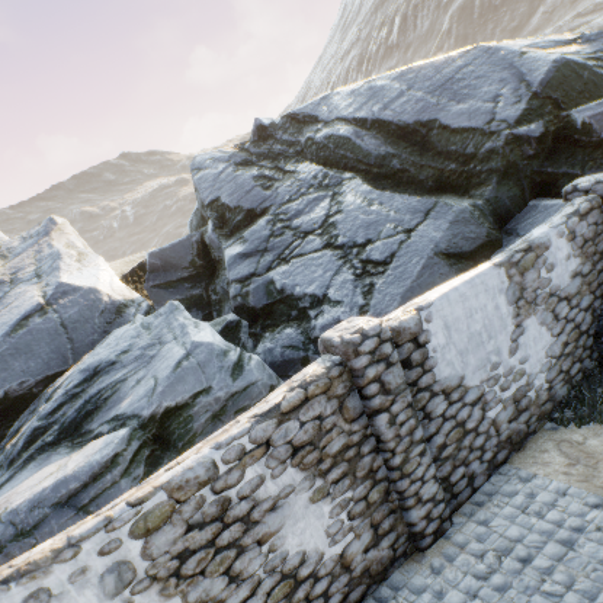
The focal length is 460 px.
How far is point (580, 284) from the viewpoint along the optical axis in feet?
26.9

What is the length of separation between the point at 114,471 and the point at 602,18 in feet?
177

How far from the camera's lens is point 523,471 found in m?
6.87

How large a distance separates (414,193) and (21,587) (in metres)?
11.3

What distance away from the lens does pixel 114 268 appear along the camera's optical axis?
19.1 m

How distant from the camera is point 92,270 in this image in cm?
1436

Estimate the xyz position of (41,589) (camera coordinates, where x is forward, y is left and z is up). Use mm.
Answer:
(3804, 2246, -2490)

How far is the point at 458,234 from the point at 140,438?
7387mm

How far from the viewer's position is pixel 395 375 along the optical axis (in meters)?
5.74

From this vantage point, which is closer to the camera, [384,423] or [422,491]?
[384,423]

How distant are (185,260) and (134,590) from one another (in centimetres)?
1301

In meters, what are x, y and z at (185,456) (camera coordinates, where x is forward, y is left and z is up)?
(4.73, 1.21, -1.64)

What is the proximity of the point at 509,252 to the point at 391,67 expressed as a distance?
82702mm

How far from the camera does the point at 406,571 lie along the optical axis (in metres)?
5.91

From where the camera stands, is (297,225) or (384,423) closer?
(384,423)

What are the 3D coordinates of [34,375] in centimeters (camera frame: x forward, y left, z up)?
(1140, 667, -188)

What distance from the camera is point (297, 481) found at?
5157mm

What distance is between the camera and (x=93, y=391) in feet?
31.2

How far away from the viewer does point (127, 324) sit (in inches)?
470

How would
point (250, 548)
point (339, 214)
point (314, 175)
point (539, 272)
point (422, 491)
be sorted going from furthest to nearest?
point (314, 175) > point (339, 214) > point (539, 272) > point (422, 491) > point (250, 548)

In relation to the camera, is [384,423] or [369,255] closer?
[384,423]

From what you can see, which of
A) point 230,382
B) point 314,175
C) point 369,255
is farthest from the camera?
point 314,175

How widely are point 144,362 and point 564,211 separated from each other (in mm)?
8522
